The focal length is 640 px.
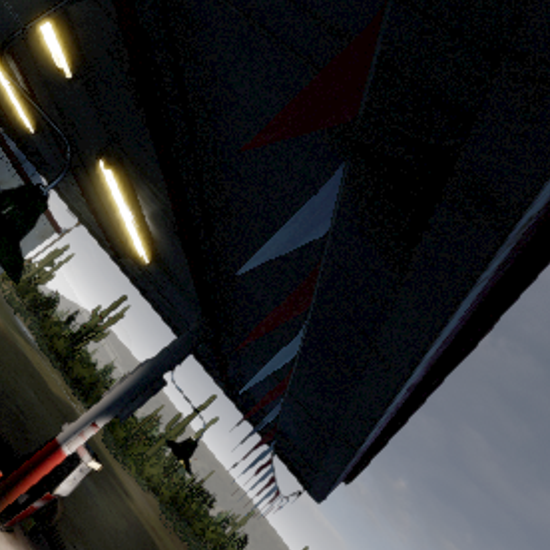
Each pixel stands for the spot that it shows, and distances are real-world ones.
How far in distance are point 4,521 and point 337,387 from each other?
5.22 meters

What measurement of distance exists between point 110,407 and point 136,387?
42cm

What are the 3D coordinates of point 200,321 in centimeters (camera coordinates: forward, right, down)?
(886, -107, 60)

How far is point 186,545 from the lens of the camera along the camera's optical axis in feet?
136

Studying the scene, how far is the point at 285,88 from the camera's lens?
3.24 m

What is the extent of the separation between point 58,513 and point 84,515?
6.56m

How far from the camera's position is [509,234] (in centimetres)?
220

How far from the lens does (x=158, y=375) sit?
8.62m

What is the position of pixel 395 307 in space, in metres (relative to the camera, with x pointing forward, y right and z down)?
(3.30, 0.54, 0.13)

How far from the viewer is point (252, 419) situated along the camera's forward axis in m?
12.1

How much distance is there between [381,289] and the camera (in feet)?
13.5

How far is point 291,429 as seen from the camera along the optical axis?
35.1ft

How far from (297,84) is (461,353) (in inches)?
96.4

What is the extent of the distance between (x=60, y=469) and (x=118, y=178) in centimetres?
411

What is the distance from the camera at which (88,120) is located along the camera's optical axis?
7.47 metres

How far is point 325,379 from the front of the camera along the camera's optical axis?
6734 millimetres

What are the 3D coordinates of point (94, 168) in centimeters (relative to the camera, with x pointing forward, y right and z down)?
(943, -280, -166)
